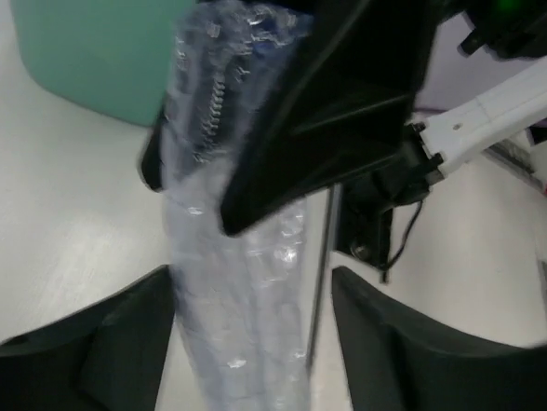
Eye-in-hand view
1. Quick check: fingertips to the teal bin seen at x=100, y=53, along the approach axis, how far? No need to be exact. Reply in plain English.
27 centimeters.
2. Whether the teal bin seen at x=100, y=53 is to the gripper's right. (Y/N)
N
